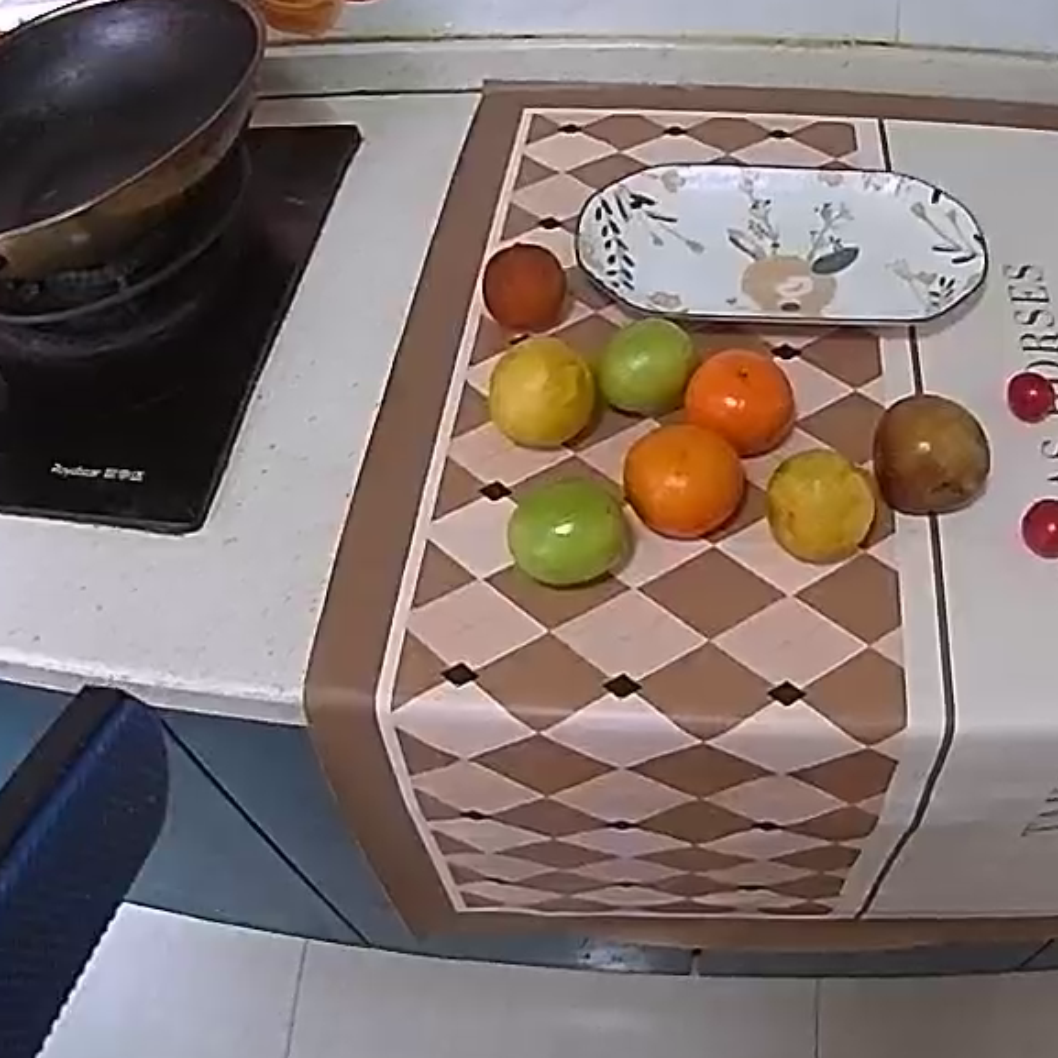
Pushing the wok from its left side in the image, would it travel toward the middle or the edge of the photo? the middle
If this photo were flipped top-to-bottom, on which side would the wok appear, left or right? left
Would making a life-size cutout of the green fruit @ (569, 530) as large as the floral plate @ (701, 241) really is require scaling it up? yes
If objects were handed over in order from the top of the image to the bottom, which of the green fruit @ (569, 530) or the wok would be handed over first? the wok
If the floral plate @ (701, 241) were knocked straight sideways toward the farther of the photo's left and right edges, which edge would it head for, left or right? left
